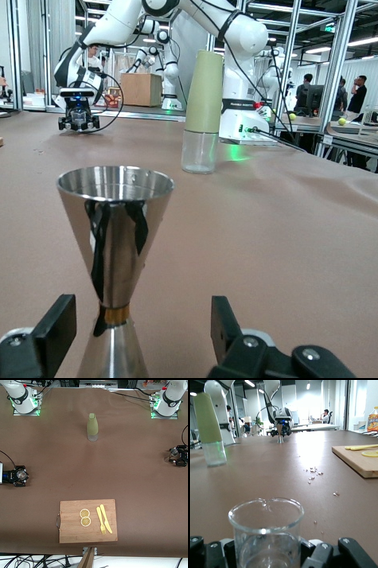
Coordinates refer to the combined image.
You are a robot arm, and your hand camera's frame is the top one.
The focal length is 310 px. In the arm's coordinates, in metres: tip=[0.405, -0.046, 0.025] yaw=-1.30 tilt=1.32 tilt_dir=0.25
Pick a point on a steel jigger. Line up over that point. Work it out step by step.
Steel jigger: at (114, 227)
Spot straight below the gripper: (144, 306)
Gap right in the image ≈ -0.009 m
Gap up in the image ≈ -0.037 m (measured parallel to the ground, though from here the point appears above the landing spot)
Image right, in the arm's axes = (cos(yaw), sin(yaw)) = (cos(-1.30), sin(-1.30)) = (0.267, -0.964)
Image up, in the arm's axes = (-sin(yaw), cos(yaw)) = (0.964, 0.267)
Move = gap right × image right + gap up × image up = -0.009 × (0.267, -0.964) + (-0.037) × (0.964, 0.267) = (-0.038, -0.001) m
Target = tip + move = (0.405, -0.046) + (-0.038, -0.001) = (0.367, -0.047) m
Distance to move = √((-0.038)² + (-0.001)²) = 0.038 m
Lined up before the move (within 0.02 m)? 0.038 ≥ 0.02, so no
